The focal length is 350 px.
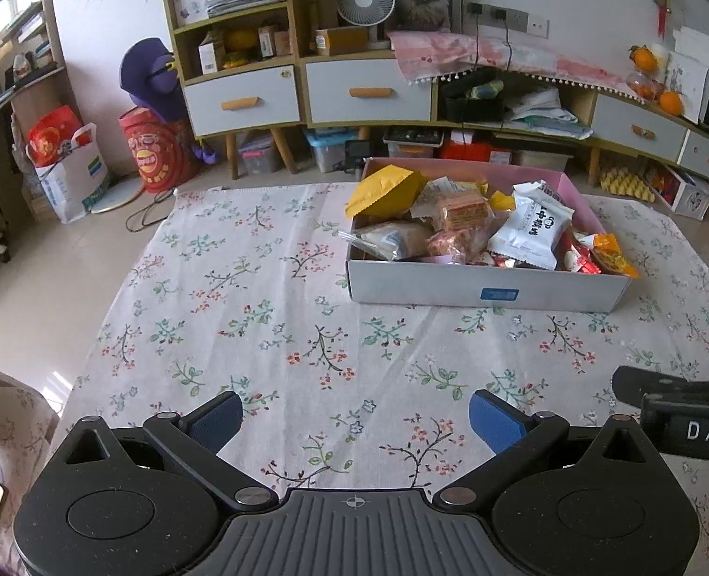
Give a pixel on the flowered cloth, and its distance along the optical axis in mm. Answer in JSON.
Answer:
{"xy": [262, 314], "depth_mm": 300}

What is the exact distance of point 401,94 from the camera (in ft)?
2.973

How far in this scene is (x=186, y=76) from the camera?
0.869 metres

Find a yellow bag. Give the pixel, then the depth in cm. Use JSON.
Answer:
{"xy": [383, 191], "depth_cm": 29.6}

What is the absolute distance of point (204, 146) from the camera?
1104 mm

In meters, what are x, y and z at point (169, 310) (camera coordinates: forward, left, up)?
(0.312, 0.184, -0.020)

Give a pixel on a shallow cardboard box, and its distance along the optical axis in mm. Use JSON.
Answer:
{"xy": [487, 290], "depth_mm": 267}

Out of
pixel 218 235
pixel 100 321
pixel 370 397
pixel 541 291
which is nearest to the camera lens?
pixel 370 397

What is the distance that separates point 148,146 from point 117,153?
0.390 meters

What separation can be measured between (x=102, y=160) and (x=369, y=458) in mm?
1676

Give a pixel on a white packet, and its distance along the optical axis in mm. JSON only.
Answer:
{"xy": [529, 228], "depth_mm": 274}

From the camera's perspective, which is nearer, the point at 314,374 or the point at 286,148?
the point at 314,374

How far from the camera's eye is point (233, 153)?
1105 mm

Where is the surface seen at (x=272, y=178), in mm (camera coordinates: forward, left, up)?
(1150, 284, 381)

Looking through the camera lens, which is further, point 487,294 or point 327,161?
point 327,161

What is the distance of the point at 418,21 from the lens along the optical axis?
36.35 inches

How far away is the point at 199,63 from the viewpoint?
893mm

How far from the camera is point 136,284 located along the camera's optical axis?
1.121 ft

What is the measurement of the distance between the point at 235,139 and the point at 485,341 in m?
1.104

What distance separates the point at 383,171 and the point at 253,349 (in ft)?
0.629

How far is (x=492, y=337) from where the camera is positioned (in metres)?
0.263
